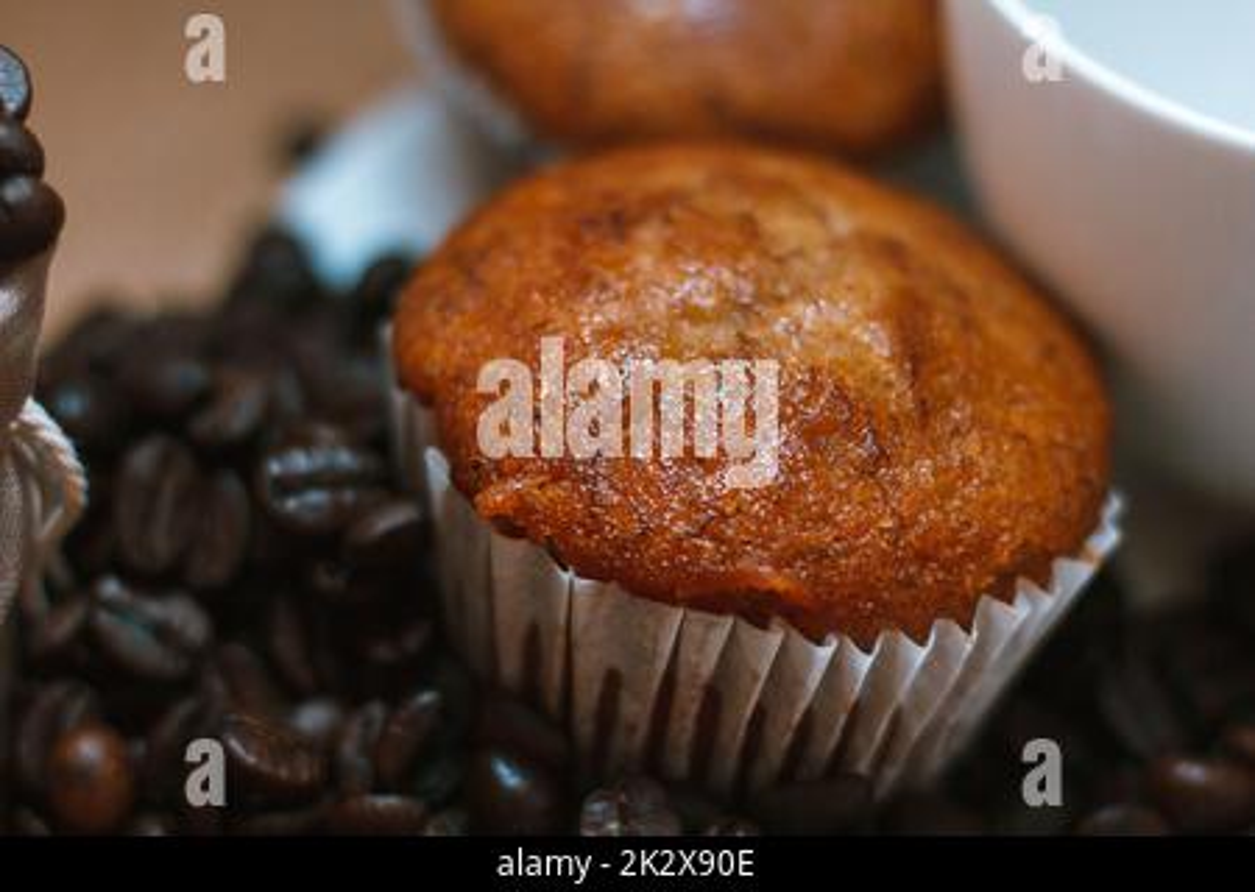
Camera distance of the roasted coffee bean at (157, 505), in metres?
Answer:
0.218m.
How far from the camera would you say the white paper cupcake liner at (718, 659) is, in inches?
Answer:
It's about 8.0in away.
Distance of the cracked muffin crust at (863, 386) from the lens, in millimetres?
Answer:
It's 202mm away.
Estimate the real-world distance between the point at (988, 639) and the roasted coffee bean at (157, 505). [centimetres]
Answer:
They're about 7.2cm apart.
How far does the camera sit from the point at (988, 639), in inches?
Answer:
8.1in from the camera.
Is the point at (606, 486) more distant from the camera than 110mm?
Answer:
yep
